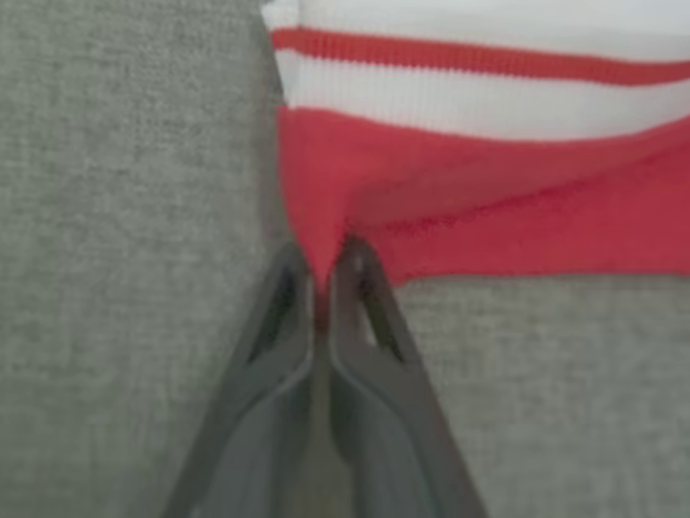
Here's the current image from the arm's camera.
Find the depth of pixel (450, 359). Around 10 cm.
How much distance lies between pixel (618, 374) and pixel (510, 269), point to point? Around 2 cm.
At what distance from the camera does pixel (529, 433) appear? Around 10 cm.
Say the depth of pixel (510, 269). Around 11 cm.
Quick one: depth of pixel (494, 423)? Around 10 cm.
